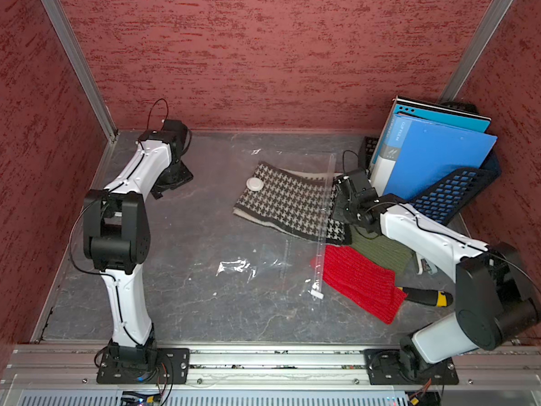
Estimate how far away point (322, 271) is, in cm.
86.2
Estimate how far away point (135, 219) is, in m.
0.53
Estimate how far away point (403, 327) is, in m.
0.82
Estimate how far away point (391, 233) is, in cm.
62.1
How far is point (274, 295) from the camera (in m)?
0.86
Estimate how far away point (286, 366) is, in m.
0.77
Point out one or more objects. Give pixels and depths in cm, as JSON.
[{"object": "aluminium front rail", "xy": [213, 368], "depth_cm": 76.3}, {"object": "teal notebook", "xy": [419, 108], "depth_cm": 87.9}]
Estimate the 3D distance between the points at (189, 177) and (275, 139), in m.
0.43
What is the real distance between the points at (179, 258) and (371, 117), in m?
0.82
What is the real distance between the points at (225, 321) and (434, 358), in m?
0.46
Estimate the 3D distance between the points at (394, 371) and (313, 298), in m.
0.23
